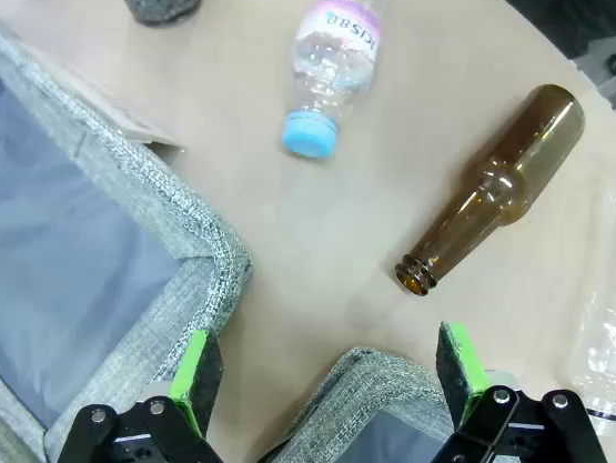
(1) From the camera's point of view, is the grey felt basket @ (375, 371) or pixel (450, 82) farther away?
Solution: Pixel (450, 82)
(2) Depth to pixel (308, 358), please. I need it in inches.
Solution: 9.8 inches
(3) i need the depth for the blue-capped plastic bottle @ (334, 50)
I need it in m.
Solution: 0.226 meters
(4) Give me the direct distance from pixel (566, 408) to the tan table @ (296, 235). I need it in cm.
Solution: 19.6 centimeters
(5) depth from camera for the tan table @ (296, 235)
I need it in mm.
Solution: 258 millimeters
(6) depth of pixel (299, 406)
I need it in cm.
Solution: 24.4 centimeters
